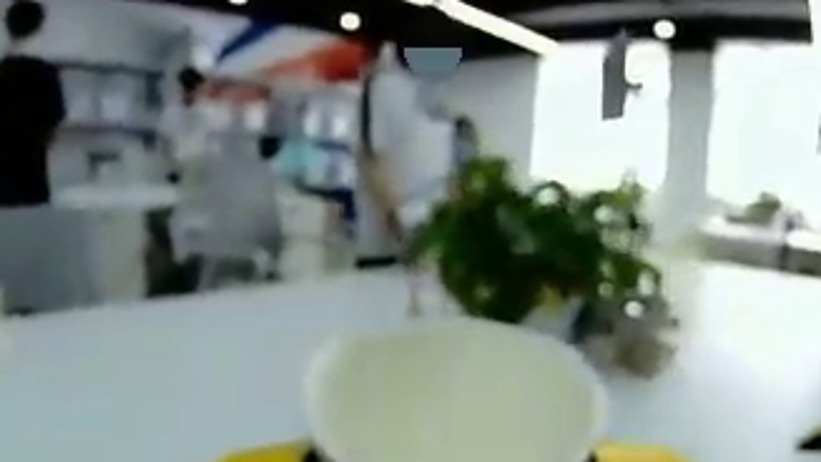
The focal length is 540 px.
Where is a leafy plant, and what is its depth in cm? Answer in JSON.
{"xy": [513, 252], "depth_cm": 69.6}
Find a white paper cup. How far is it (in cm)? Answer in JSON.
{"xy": [458, 428], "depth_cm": 12.1}
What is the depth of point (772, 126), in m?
4.587
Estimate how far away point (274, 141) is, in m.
4.587
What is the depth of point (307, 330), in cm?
89.4
